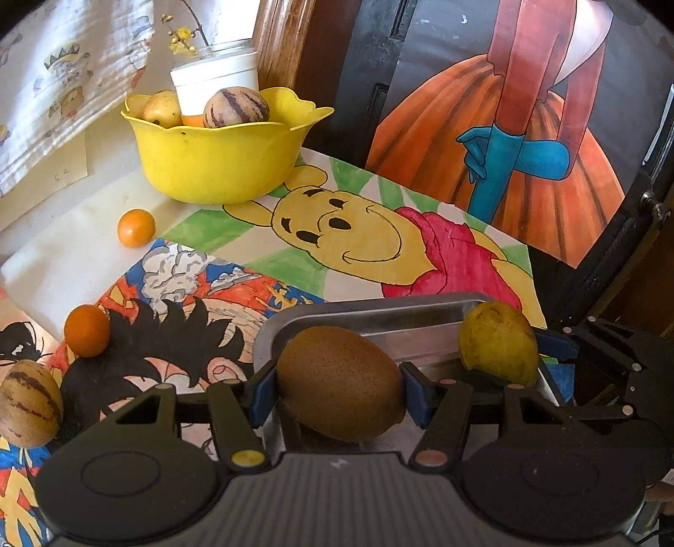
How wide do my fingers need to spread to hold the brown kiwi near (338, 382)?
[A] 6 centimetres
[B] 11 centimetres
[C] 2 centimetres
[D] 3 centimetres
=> A
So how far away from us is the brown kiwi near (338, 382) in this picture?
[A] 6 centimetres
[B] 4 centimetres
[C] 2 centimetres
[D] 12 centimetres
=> D
